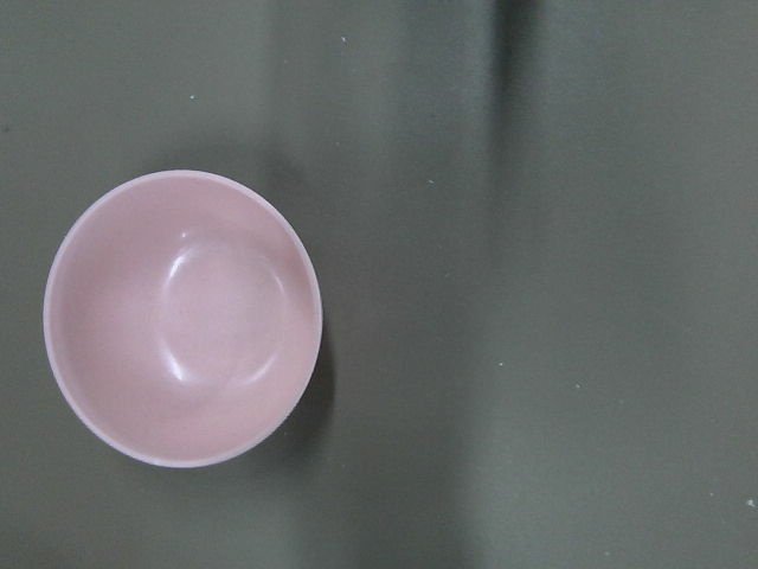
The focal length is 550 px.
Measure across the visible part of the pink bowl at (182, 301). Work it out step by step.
Physical span ≈ 13.7 cm
Edge pixels: (182, 171), (182, 466)
Span in pixels = 466 - 171 = 295 px
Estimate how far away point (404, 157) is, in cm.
29.5
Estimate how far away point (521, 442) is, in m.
0.285
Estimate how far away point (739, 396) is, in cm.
27.1
